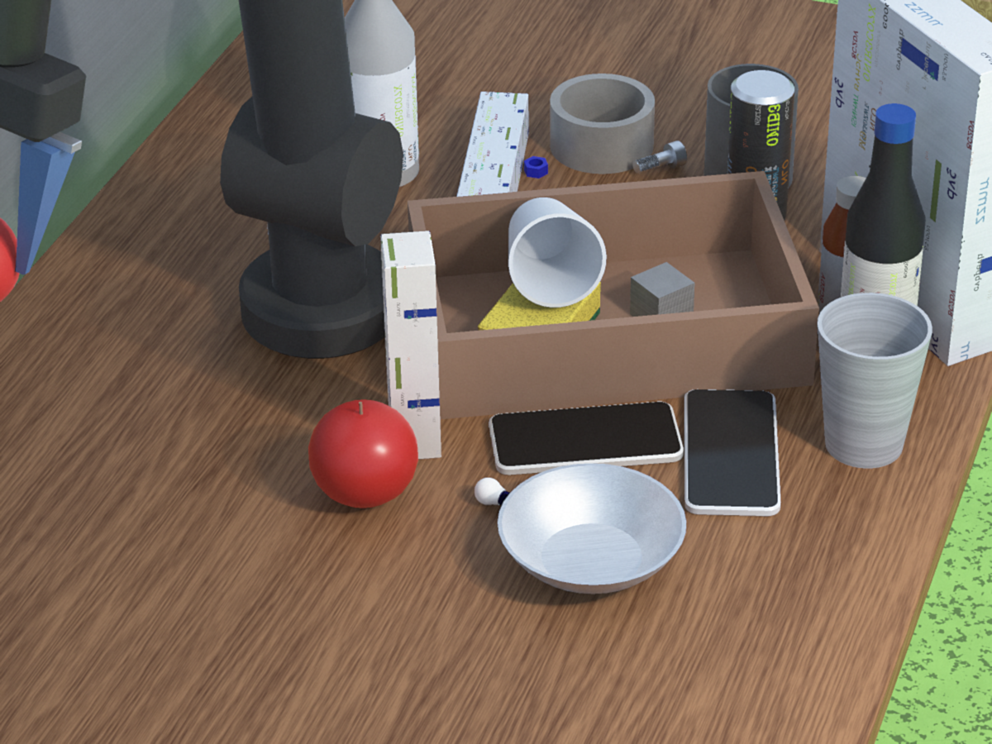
[INFO] the cup seen at (x=554, y=254) camera range: 2.16 meters
[INFO] camera-to-can seen at (x=762, y=129) distance: 2.19 meters
[INFO] estimated depth of the phone seen at (x=731, y=453): 2.00 meters
[INFO] measured depth of the spot at pixel (x=541, y=560): 1.91 meters
[INFO] the spot at pixel (x=31, y=188) to the can seen at (x=762, y=129) straight line: 0.77 meters
